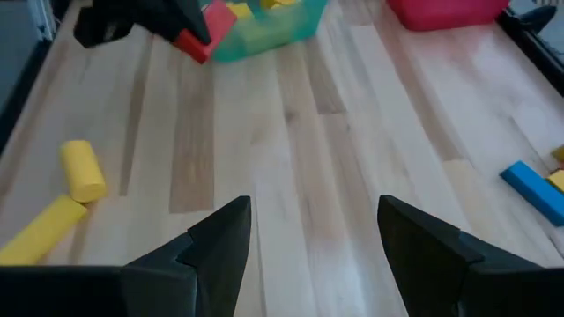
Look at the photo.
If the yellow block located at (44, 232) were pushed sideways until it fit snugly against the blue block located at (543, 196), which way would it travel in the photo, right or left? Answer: Right
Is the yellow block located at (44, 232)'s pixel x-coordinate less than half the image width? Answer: Yes
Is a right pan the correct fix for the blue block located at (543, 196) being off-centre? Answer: Yes
